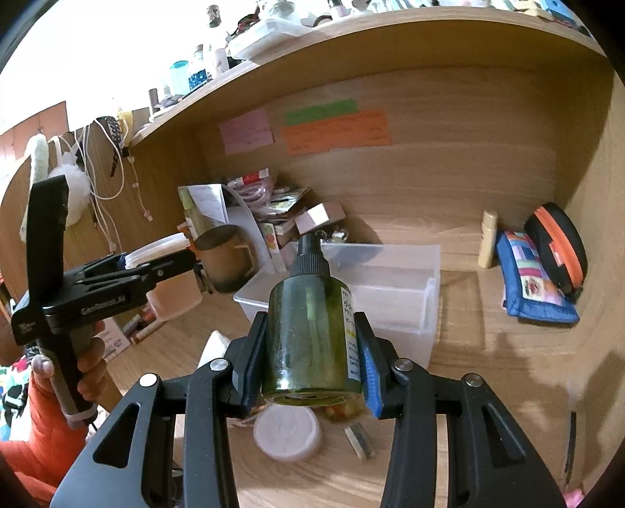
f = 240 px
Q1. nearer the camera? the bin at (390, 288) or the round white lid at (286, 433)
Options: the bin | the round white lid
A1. the round white lid

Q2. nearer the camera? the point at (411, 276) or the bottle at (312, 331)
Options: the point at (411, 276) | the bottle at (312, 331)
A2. the bottle at (312, 331)

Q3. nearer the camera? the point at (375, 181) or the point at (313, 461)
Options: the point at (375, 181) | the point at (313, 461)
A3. the point at (313, 461)

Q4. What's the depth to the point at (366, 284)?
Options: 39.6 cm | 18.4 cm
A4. 39.6 cm

